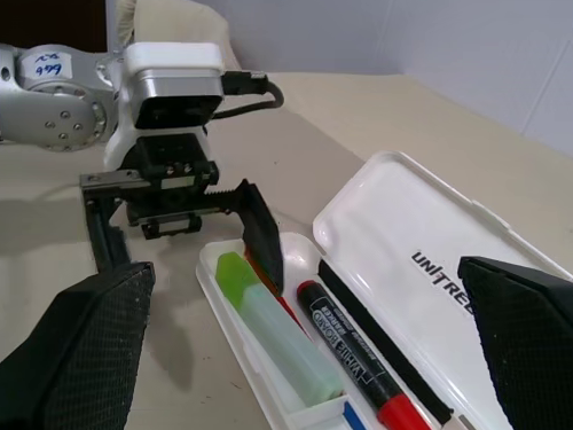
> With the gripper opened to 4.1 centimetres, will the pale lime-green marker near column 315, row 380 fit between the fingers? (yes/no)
Yes.
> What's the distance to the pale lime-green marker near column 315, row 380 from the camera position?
The pale lime-green marker near column 315, row 380 appears at a camera distance of 26.2 centimetres.
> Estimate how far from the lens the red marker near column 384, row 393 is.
By my estimate, the red marker near column 384, row 393 is 26.0 centimetres from the camera.
